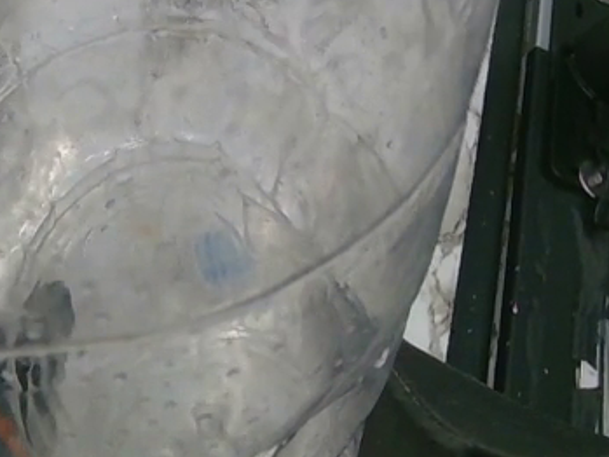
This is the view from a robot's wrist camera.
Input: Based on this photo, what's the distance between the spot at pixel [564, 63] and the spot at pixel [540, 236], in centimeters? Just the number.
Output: 14.2
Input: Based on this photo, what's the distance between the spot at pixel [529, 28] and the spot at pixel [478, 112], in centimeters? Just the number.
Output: 10.4
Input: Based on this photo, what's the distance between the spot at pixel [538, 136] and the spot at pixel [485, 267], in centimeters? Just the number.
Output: 10.9
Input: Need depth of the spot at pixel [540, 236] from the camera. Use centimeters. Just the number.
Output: 43.5
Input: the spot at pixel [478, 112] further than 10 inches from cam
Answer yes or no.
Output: Yes.
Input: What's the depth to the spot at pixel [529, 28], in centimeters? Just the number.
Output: 51.4
